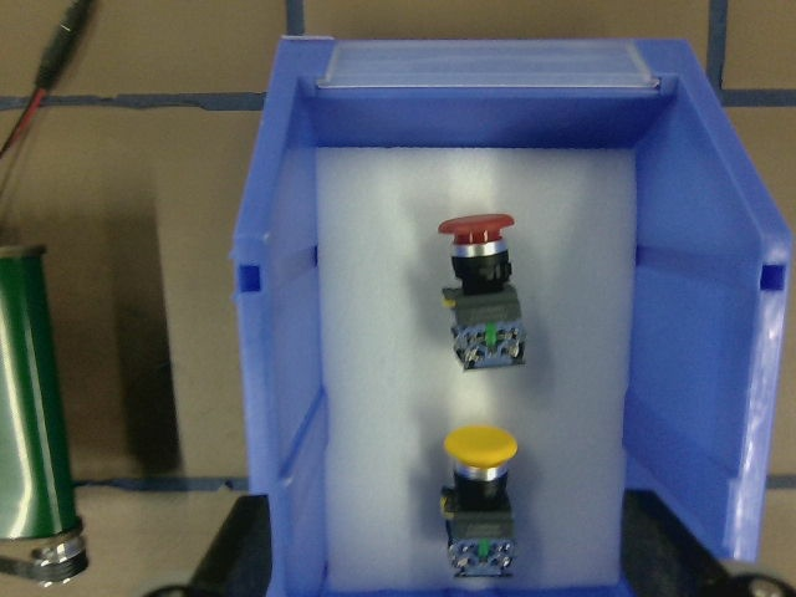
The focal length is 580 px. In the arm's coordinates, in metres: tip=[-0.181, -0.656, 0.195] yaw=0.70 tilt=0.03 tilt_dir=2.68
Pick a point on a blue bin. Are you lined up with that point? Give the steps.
Blue bin: at (714, 236)
Spot straight below the gripper: (425, 374)
Error right in the picture ≈ 0.119 m
Error up in the picture ≈ 0.073 m
Picture right, in the arm's axes = (cos(yaw), sin(yaw)) = (cos(0.70), sin(0.70)) = (0.765, 0.644)
Picture up, in the arm's axes = (-sin(yaw), cos(yaw)) = (-0.644, 0.765)
Move = error right · picture right + error up · picture up = 0.119 · (0.765, 0.644) + 0.073 · (-0.644, 0.765) = (0.044, 0.132) m
Goal = tip + move = (-0.181, -0.656) + (0.044, 0.132) = (-0.137, -0.524) m
Distance to move = √(0.044² + 0.132²) = 0.139 m
Lined up (within 0.02 m)? 0.139 ≥ 0.02, so no
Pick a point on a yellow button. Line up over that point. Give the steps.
Yellow button: at (481, 447)
Spot straight below the gripper: (425, 374)
Error right in the picture ≈ 0.029 m
Error up in the picture ≈ -0.037 m
Picture right, in the arm's axes = (cos(yaw), sin(yaw)) = (cos(0.70), sin(0.70)) = (0.765, 0.644)
Picture up, in the arm's axes = (-sin(yaw), cos(yaw)) = (-0.644, 0.765)
Move = error right · picture right + error up · picture up = 0.029 · (0.765, 0.644) + (-0.037) · (-0.644, 0.765) = (0.046, -0.010) m
Goal = tip + move = (-0.181, -0.656) + (0.046, -0.010) = (-0.135, -0.666) m
Distance to move = √(0.046² + (-0.010)²) = 0.047 m
Lined up to begin with (within 0.02 m)? 0.047 ≥ 0.02, so no
